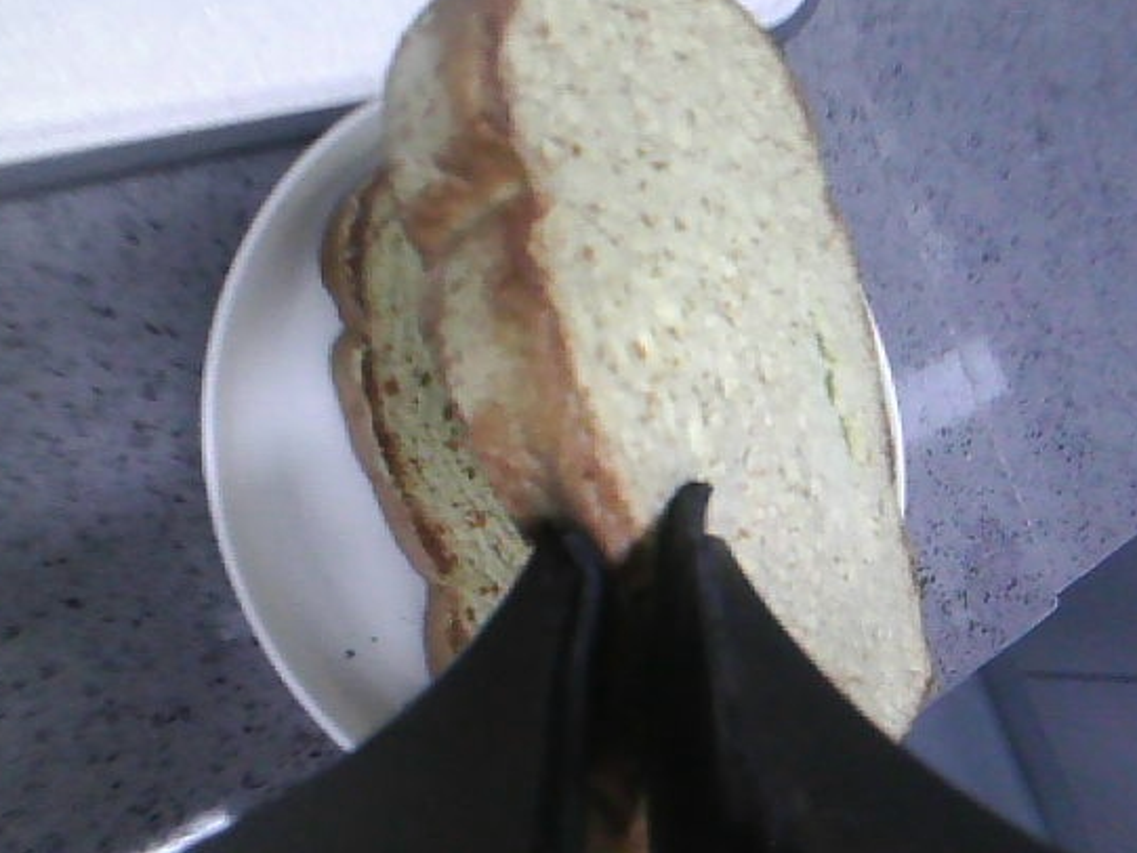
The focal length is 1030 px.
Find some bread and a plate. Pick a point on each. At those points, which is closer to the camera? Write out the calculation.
Bread: at (637, 303), depth ≈ 12.8 cm
Plate: at (331, 595), depth ≈ 22.1 cm
Depths: 12.8 < 22.1
Closer: bread
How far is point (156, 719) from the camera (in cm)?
20.5
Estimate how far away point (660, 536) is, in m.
0.120
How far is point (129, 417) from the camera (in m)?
0.213
